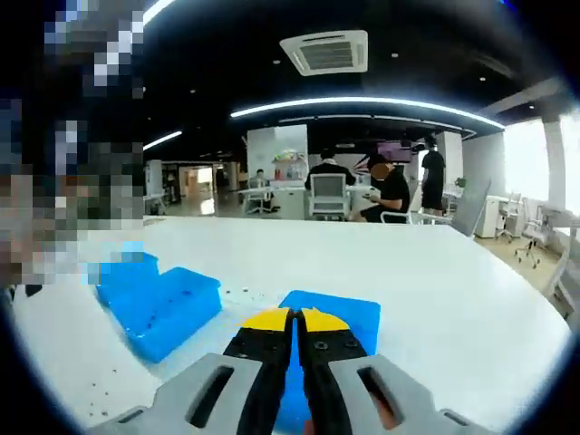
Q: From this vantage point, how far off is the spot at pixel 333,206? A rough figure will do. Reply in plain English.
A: Its depth is about 249 cm.
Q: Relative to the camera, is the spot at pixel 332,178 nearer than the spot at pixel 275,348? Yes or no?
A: no
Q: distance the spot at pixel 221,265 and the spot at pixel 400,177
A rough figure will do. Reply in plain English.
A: approx 185 cm
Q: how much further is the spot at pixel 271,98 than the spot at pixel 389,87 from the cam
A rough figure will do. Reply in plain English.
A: The spot at pixel 271,98 is 71 cm farther back.
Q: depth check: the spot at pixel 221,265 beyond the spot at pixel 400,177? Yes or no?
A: no
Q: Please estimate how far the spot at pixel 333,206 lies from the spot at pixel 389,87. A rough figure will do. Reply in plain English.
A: Best guess: 225 cm.
